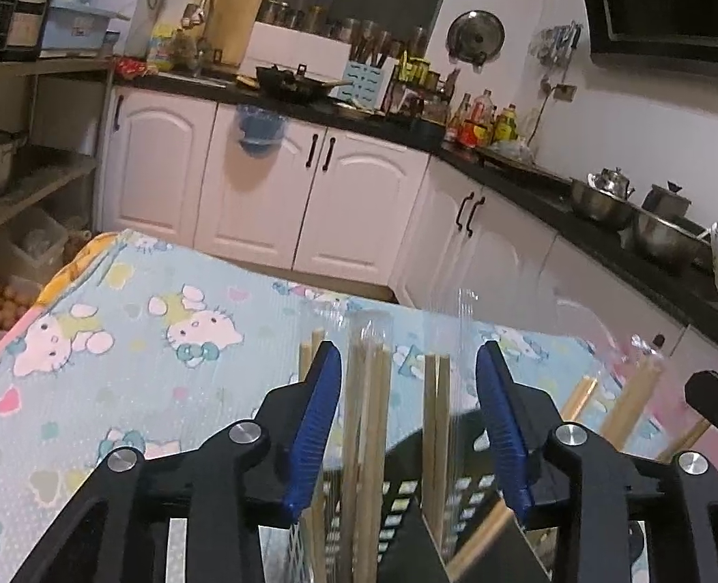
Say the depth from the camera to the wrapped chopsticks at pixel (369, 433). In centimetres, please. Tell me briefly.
About 16.5 centimeters from the camera.
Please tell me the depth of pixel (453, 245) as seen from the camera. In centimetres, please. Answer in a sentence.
That's 131.8 centimeters.
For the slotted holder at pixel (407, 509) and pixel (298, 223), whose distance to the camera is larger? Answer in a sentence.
My answer is pixel (298, 223).
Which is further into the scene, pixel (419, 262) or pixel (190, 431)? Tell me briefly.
pixel (419, 262)
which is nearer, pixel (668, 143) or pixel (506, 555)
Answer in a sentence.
It looks like pixel (506, 555) is nearer.
